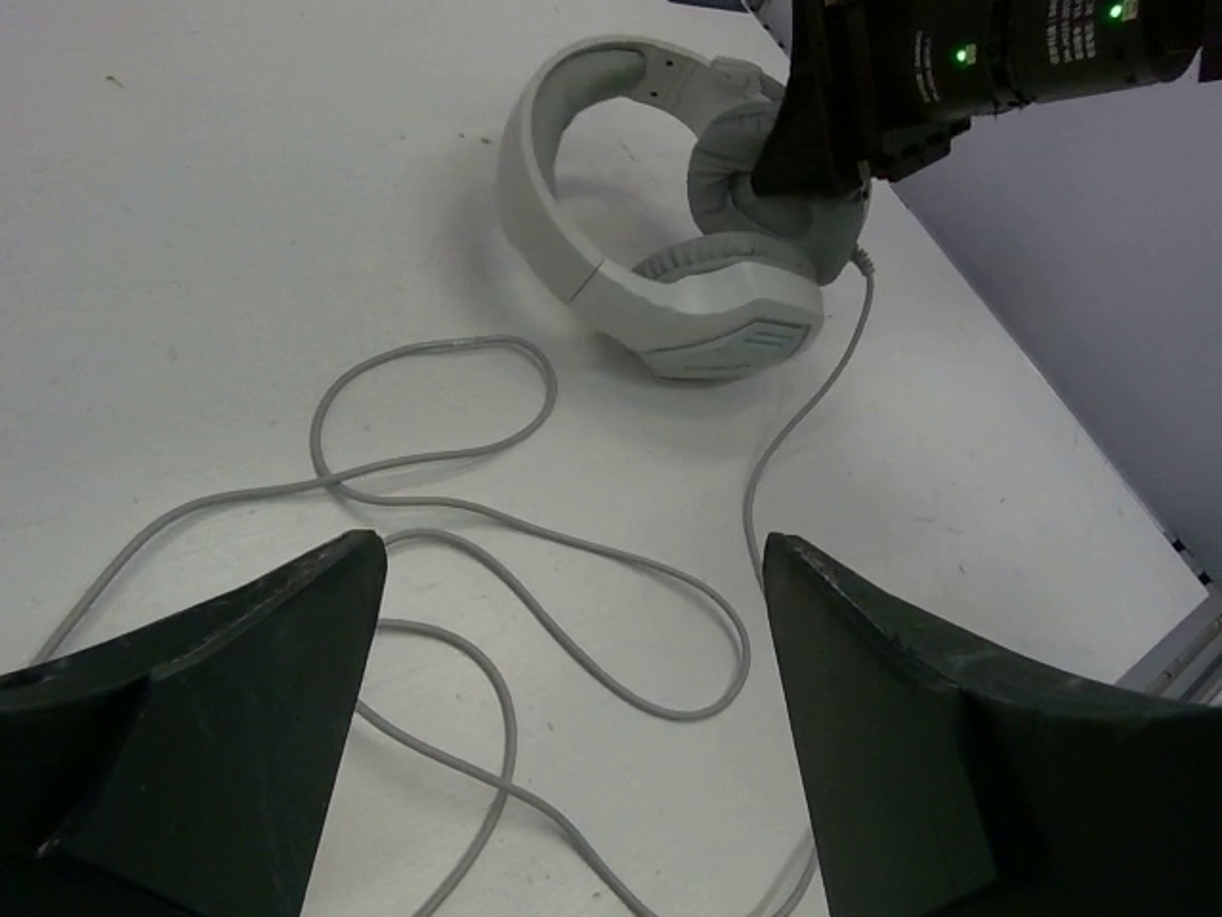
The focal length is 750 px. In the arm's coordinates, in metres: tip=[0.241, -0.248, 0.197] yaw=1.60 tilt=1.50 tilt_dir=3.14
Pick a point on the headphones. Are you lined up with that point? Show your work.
Headphones: at (718, 306)
Going straight down, the gripper lands at: (390, 757)
Offset right in the image ~ 0.111 m
Offset up in the image ~ 0.206 m
Image right, in the arm's axes = (cos(yaw), sin(yaw)) = (cos(1.60), sin(1.60)) = (-0.029, 1.000)
Image up, in the arm's axes = (-sin(yaw), cos(yaw)) = (-1.000, -0.029)
Move = offset right * image right + offset up * image up = 0.111 * (-0.029, 1.000) + 0.206 * (-1.000, -0.029) = (-0.209, 0.105) m
New position = tip + move = (0.241, -0.248) + (-0.209, 0.105) = (0.032, -0.143) m
Distance to move = sqrt((-0.209)**2 + 0.105**2) = 0.234 m
Lined up (within 0.02 m)? 0.234 >= 0.02, so no
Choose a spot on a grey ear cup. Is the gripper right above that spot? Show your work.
Grey ear cup: at (711, 253)
Going straight down, the gripper lands at: (390, 757)
Offset right in the image ~ 0.106 m
Offset up in the image ~ 0.238 m
Image right, in the arm's axes = (cos(yaw), sin(yaw)) = (cos(1.60), sin(1.60)) = (-0.029, 1.000)
Image up, in the arm's axes = (-sin(yaw), cos(yaw)) = (-1.000, -0.029)
Move = offset right * image right + offset up * image up = 0.106 * (-0.029, 1.000) + 0.238 * (-1.000, -0.029) = (-0.241, 0.099) m
New position = tip + move = (0.241, -0.248) + (-0.241, 0.099) = (0.000, -0.149) m
Distance to move = sqrt((-0.241)**2 + 0.099**2) = 0.261 m
Lined up (within 0.02 m)? 0.261 >= 0.02, so no
